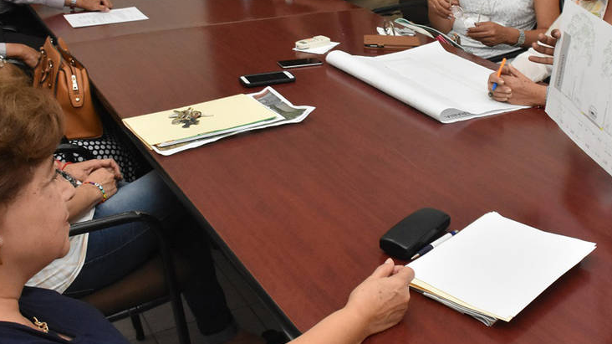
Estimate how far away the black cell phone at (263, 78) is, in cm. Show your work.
Opposite edges: (239, 82), (294, 76)
True size parallel to the image plane ≈ 16.0 cm
Size in the image = sqrt((294 - 239)^2 + (82 - 76)^2) = 55 px
Focal length ≈ 720 px
Distance = focal length * true size / size in the image = 720 * 16.0 / 55 = 209.5 cm
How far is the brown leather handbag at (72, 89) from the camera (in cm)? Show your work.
Opposite edges: (44, 41), (100, 137)
True size parallel to the image plane ≈ 31.1 cm
Size in the image = sqrt((100 - 44)^2 + (137 - 41)^2) = 111 px
Distance = focal length * true size / size in the image = 720 * 31.1 / 111 = 201.7 cm
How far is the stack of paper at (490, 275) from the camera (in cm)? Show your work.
Opposite edges: (412, 287), (594, 244)
True size parallel to the image plane ≈ 31.3 cm
Size in the image = sqrt((594 - 412)^2 + (287 - 244)^2) = 187 px
Distance = focal length * true size / size in the image = 720 * 31.3 / 187 = 120.5 cm
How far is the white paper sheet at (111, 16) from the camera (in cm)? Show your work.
Opposite edges: (67, 21), (143, 13)
True size parallel to the image plane ≈ 30.7 cm
Size in the image = sqrt((143 - 67)^2 + (21 - 13)^2) = 76 px
Distance = focal length * true size / size in the image = 720 * 30.7 / 76 = 290.8 cm
